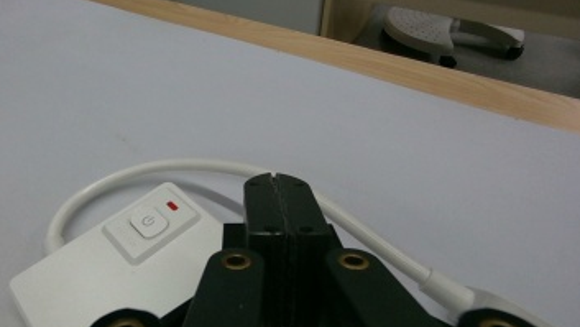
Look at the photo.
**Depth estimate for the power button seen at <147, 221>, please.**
approximately 16 cm

